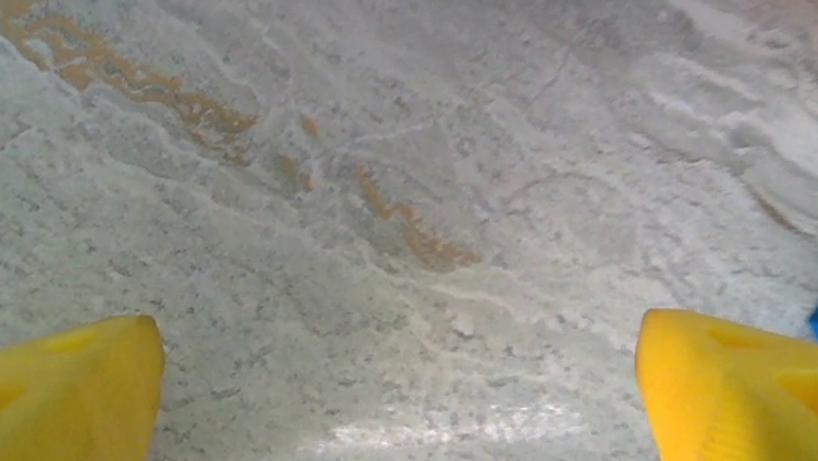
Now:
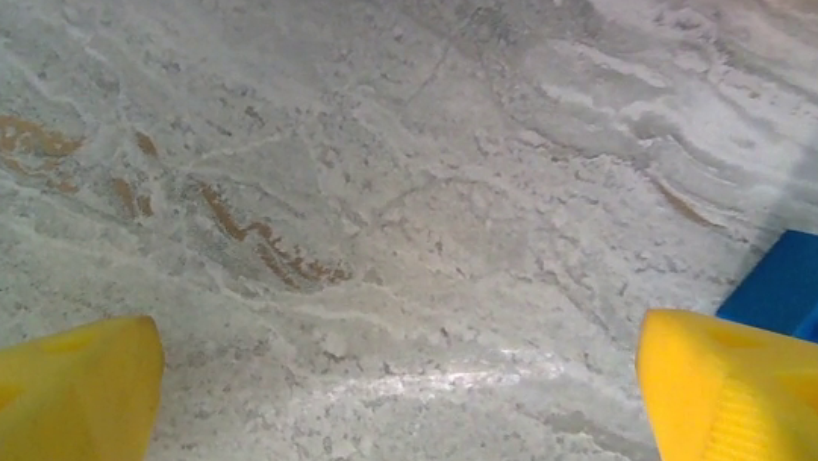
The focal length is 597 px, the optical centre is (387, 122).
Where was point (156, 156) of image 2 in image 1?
[317, 138]
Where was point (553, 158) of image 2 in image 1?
[658, 160]
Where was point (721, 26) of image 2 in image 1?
[808, 47]
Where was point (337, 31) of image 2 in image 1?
[474, 34]
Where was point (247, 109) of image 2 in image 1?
[396, 100]
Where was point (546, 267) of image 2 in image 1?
[652, 263]
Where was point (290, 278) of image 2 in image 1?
[427, 257]
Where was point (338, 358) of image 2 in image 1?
[466, 337]
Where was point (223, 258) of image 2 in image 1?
[370, 235]
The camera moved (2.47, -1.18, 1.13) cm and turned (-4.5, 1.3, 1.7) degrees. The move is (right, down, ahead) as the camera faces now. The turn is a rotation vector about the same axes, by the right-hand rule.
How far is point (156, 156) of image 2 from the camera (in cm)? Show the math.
In image 1: (317, 138)
Lens distortion: small
Corrected for the turn = (317, 138) rotated by (4.5, -1.3, -1.7) degrees = (303, 93)
Shift in x = 303 - 156 = 147 px
Pixels from centre = 303 - 387 = -84 px
Depth = (focal length · move right - pixels from centre · move ahead) / shift = (597 · 2.47 - (-84) · 1.13) / 147 = (1474.59 - (-94.92)) / 147 = 1569.51 / 147 = 10.7 cm
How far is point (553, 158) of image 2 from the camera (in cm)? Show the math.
In image 1: (658, 160)
Lens distortion: small
Corrected for the turn = (658, 160) rotated by (4.5, -1.3, -1.7) degrees = (642, 105)
Shift in x = 642 - 553 = 89 px
Pixels from centre = 642 - 387 = 255 px
Depth = (focal length · move right - pixels from centre · move ahead) / shift = (597 · 2.47 - 255 · 1.13) / 89 = (1474.59 - 288.15) / 89 = 1186.44 / 89 = 13.3 cm
